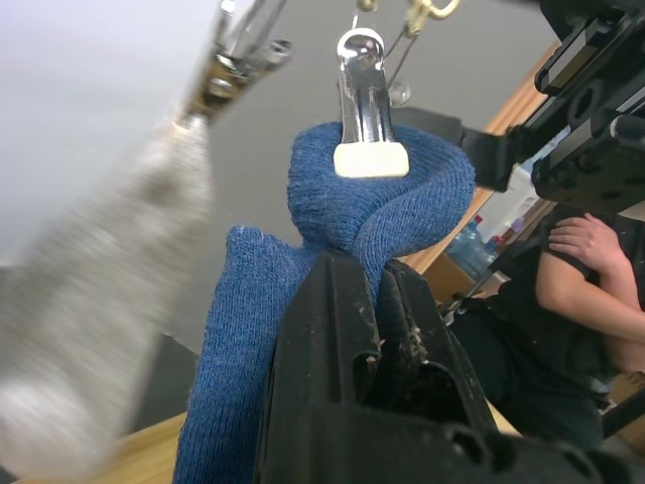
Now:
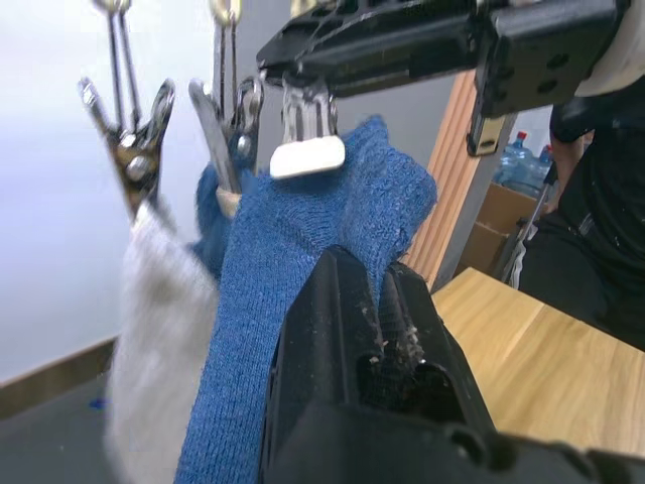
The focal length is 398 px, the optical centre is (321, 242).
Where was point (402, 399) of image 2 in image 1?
on the gripper
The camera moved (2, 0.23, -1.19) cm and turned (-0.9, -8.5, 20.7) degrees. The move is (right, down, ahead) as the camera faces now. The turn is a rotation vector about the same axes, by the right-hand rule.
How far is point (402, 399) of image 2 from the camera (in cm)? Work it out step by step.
Match in image 1: it moves with the camera, so can't triangulate
Estimated depth ~ 6.5 cm
